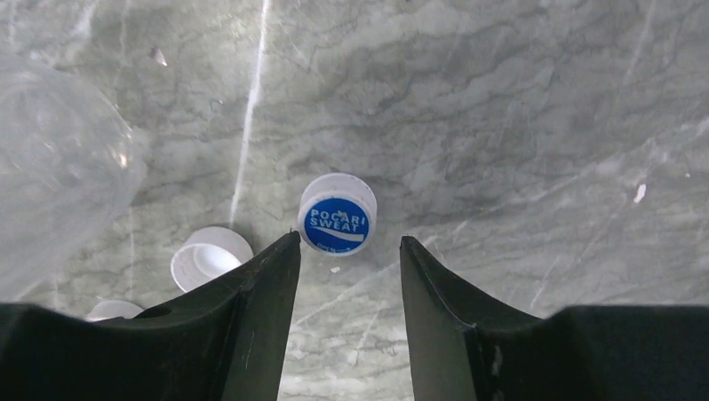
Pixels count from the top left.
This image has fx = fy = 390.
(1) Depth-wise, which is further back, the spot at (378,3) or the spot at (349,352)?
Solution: The spot at (349,352)
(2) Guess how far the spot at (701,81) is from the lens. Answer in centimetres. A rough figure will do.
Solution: Around 13 cm
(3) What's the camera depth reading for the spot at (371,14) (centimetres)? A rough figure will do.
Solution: Around 12 cm
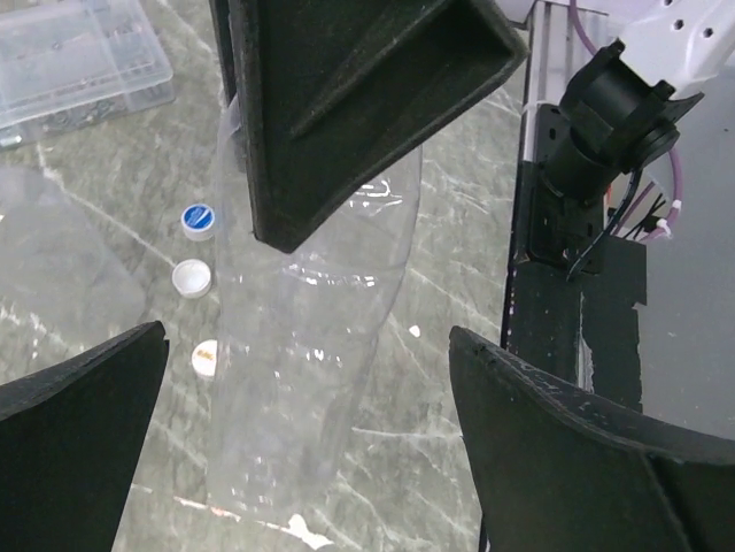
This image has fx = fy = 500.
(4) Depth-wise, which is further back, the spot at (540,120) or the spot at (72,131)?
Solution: The spot at (540,120)
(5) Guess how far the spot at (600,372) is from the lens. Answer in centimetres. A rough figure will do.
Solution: Around 43 cm
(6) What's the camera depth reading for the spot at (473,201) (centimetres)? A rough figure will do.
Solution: Around 50 cm
